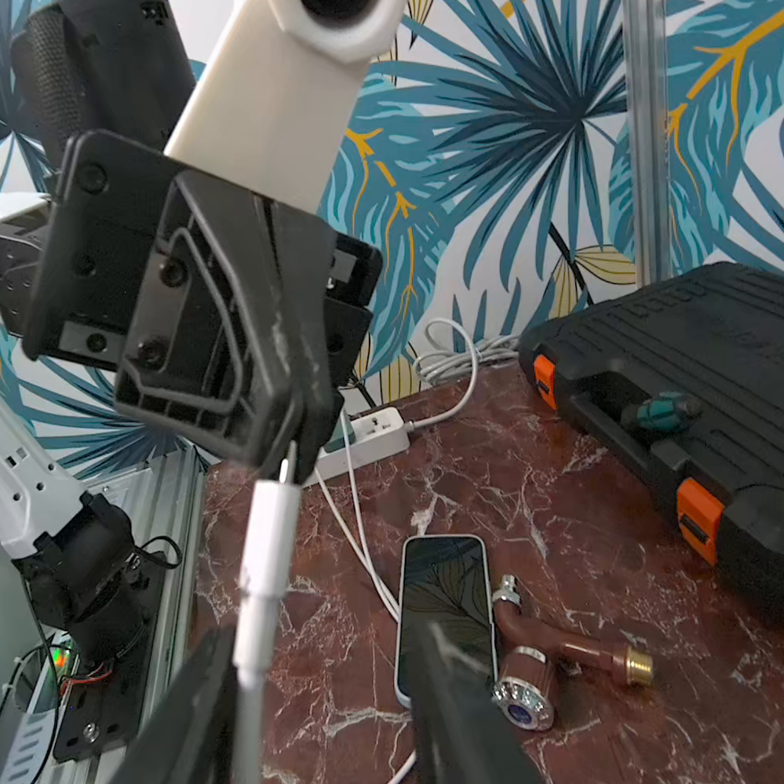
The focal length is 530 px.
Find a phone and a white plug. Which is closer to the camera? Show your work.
Phone: pixel (446, 574), depth ≈ 46.4 cm
White plug: pixel (377, 433), depth ≈ 64.4 cm
Comparison: 46.4 < 64.4
Closer: phone
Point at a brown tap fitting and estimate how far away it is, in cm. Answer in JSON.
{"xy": [540, 643], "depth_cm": 37.9}
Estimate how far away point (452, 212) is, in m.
0.723
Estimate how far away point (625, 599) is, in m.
0.411
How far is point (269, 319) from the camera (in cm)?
9.9
